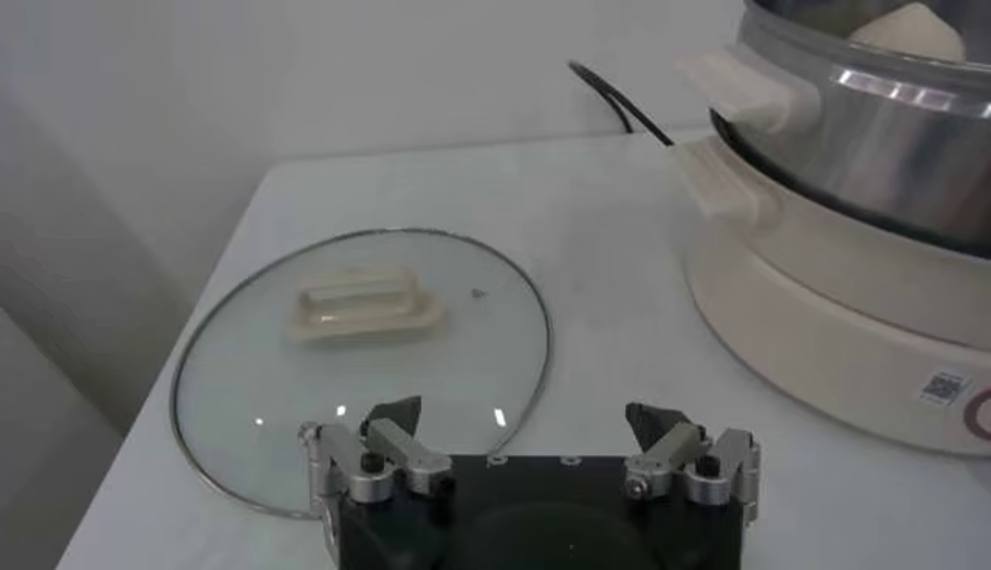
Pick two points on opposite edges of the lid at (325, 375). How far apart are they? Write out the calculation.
Real size: about 28.5 cm
Opposite edges: (173, 429), (541, 300)
Apparent size = sqrt((541 - 173)^2 + (429 - 300)^2) = 390 px
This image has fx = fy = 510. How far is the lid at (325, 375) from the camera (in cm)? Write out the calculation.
Depth = focal length * real size / apparent size = 510 * 28.5 / 390 = 37.3 cm
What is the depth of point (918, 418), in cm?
30.4
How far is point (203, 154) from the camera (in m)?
0.614
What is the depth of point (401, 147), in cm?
64.2
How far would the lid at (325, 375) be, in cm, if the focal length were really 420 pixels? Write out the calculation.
Depth = focal length * real size / apparent size = 420 * 28.5 / 390 = 30.7 cm
